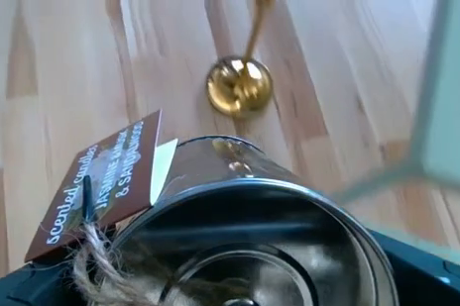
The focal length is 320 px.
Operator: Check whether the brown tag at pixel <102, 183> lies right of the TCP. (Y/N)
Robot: N.
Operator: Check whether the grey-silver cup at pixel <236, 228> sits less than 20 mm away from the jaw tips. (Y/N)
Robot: N.
